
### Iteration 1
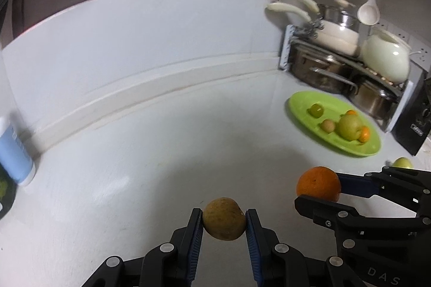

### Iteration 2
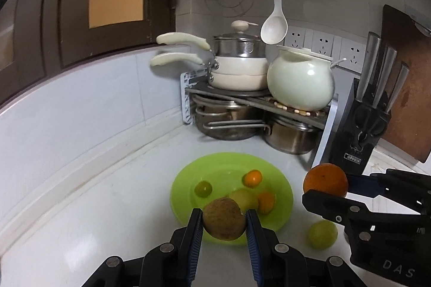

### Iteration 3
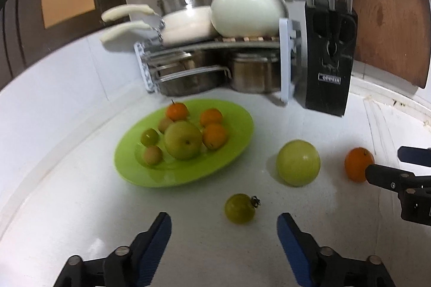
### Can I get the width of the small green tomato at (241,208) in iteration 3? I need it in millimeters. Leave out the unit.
28

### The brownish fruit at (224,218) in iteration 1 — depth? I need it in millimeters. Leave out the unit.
102

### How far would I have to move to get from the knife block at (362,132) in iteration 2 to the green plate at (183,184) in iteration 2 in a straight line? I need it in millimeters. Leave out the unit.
376

